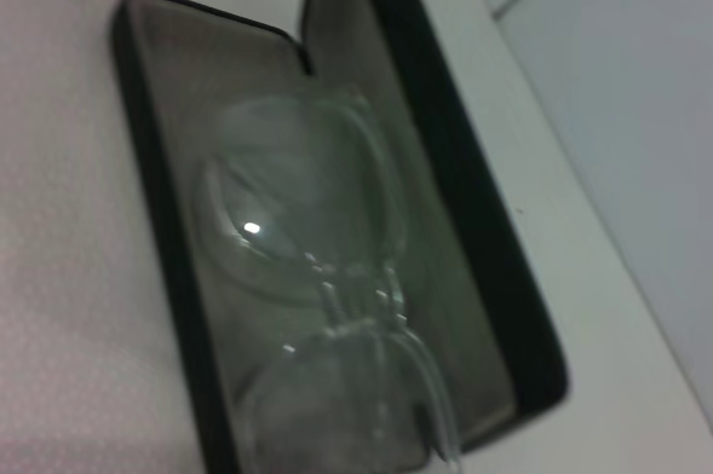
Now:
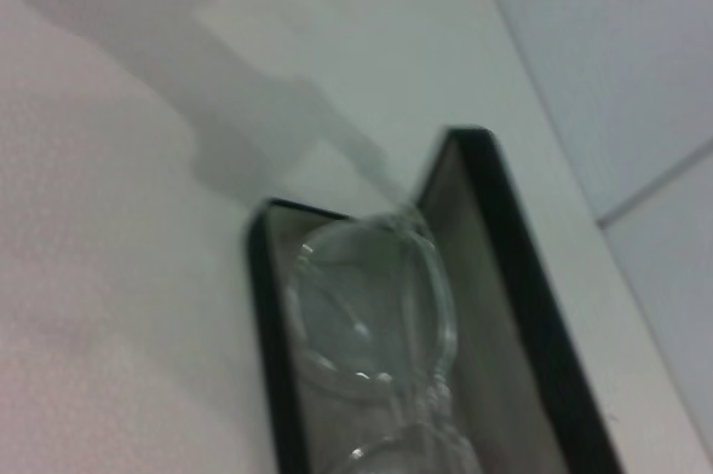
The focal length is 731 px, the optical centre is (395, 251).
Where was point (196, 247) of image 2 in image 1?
[57, 51]
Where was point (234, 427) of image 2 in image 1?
[129, 247]
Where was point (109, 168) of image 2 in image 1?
out of view
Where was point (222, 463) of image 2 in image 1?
[120, 284]
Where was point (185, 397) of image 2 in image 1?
[67, 217]
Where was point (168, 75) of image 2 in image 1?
out of view
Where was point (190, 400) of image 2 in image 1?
[73, 220]
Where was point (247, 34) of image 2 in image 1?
out of view
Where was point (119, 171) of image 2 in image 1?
out of view
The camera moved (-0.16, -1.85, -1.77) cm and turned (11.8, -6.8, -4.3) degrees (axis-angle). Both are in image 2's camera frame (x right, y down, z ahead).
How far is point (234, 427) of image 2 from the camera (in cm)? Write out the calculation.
Match in image 1: (129, 247)
Lens distortion: small
Without the rotation = (129, 247) rotated by (-11.8, 6.8, 4.3) degrees = (216, 380)
Disparity in y = 380 − 427 = -47 px
Pixels from centre = 380 − 251 = 129 px
Depth = (focal length × move down − pixels from centre × move ahead) ÷ disparity = (731 × (-1.85) − 129 × (-1.77)) ÷ (-47) = (-1352.35 − (-228.33)) ÷ (-47) = -1124.02 ÷ (-47) = 23.9 cm
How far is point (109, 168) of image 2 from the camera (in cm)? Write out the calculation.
Match in image 1: out of view, so can't triangulate
Depth by eye ≈ 27.3 cm
